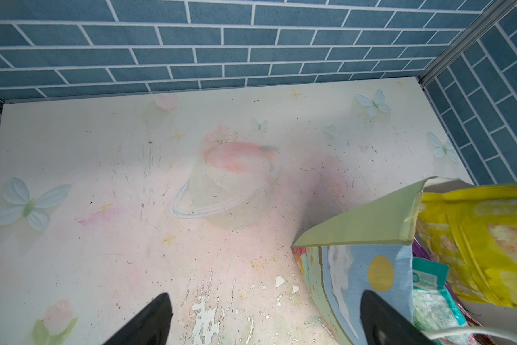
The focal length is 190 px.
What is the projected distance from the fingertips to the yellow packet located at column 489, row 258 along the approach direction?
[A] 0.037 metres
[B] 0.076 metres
[B]
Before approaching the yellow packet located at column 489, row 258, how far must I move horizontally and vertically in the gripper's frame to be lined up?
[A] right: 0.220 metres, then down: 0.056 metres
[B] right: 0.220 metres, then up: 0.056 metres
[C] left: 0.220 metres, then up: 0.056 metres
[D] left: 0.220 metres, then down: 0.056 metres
[A]
